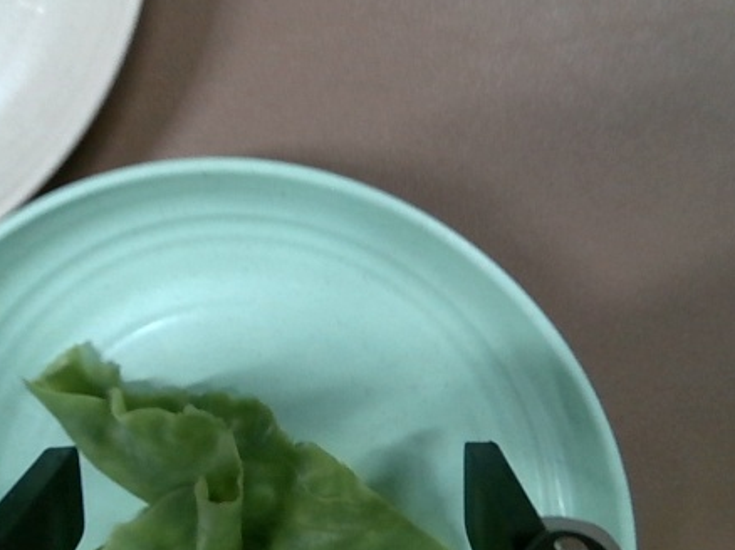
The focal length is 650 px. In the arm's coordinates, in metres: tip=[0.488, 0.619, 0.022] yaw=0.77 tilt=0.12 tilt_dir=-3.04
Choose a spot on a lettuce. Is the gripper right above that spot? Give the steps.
Lettuce: pixel (255, 525)
Going straight down, the gripper lands at: (275, 453)
Gap right in the picture ≈ -0.005 m
Gap up in the picture ≈ -0.016 m
Picture right, in the arm's axes = (cos(yaw), sin(yaw)) = (cos(0.77), sin(0.77)) = (0.718, 0.696)
Picture up, in the arm's axes = (-sin(yaw), cos(yaw)) = (-0.696, 0.718)
Move = gap right * picture right + gap up * picture up = -0.005 * (0.718, 0.696) + (-0.016) * (-0.696, 0.718) = (0.008, -0.015) m
Goal = tip + move = (0.488, 0.619) + (0.008, -0.015) = (0.496, 0.604) m
Length of the move = sqrt(0.008^2 + (-0.015)^2) = 0.017 m
Lined up (within 0.02 m)? 0.017 < 0.02, so yes
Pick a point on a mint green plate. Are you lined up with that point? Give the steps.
Mint green plate: pixel (289, 285)
Going straight down, the gripper lands at: (275, 453)
Gap right in the picture ≈ 0.004 m
Gap up in the picture ≈ 0.042 m
Picture right, in the arm's axes = (cos(yaw), sin(yaw)) = (cos(0.77), sin(0.77)) = (0.718, 0.696)
Picture up, in the arm's axes = (-sin(yaw), cos(yaw)) = (-0.696, 0.718)
Move = gap right * picture right + gap up * picture up = 0.004 * (0.718, 0.696) + 0.042 * (-0.696, 0.718) = (-0.026, 0.033) m
Goal = tip + move = (0.488, 0.619) + (-0.026, 0.033) = (0.462, 0.652) m
Length of the move = sqrt((-0.026)^2 + 0.033^2) = 0.042 m
Lined up (within 0.02 m)? 0.042 >= 0.02, so no
